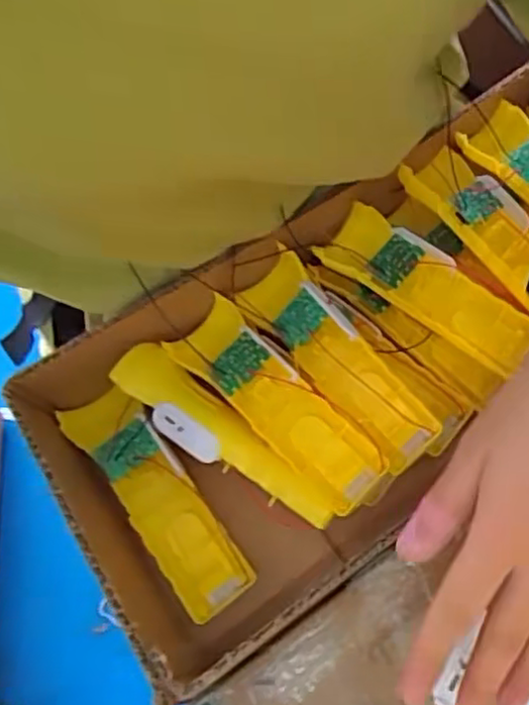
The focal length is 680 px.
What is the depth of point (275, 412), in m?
0.409
